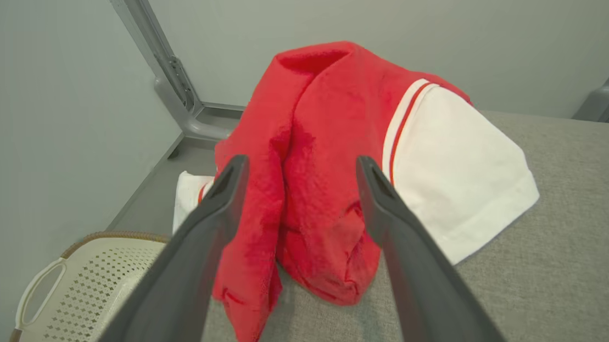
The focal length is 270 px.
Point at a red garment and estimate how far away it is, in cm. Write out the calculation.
Location: (329, 90)
Opposite edges: (233, 327), (377, 57)
Size in pixels = √((377 − 233)² + (327 − 57)²) = 306 px
Physical size ≈ 22.8 cm
Distance from the camera = focal length × physical size / size in pixels = 270 × 22.8 / 306 = 20.1 cm
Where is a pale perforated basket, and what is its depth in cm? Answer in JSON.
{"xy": [102, 266], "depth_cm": 52.8}
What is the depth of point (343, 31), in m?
0.54
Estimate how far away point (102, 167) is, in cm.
54.9
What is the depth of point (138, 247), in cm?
51.2
